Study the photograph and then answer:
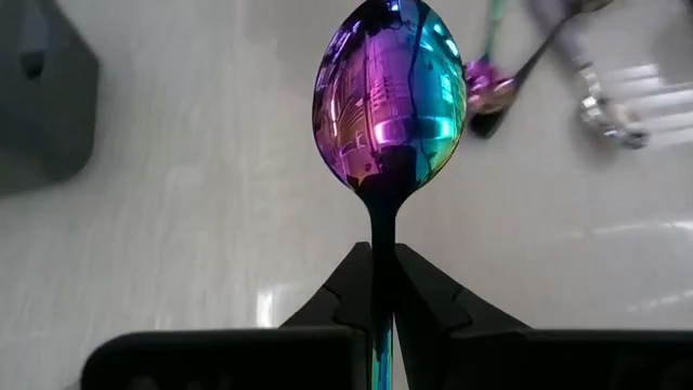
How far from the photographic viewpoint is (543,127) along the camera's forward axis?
25.2cm

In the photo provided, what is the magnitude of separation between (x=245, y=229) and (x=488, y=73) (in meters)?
0.203

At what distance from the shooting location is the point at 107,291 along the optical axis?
0.692 feet

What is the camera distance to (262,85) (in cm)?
26.7

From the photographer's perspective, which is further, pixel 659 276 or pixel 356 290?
pixel 659 276

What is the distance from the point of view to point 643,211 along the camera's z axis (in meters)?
0.229

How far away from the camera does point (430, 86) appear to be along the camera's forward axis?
0.291 ft

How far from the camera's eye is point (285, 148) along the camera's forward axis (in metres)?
0.247

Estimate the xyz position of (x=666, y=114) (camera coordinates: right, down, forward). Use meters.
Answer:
(0.233, -0.062, 0.255)

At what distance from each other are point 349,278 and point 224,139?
0.661 feet

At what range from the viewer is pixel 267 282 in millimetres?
213

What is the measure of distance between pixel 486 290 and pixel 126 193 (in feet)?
0.795

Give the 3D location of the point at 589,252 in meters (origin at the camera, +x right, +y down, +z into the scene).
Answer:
(0.152, 0.034, 0.220)

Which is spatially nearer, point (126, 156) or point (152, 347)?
point (152, 347)

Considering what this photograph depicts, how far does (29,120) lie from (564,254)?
1.051 ft

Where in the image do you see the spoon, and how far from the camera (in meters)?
(388, 103), 0.088 meters

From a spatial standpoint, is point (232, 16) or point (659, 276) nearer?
point (659, 276)

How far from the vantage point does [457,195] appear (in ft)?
0.767
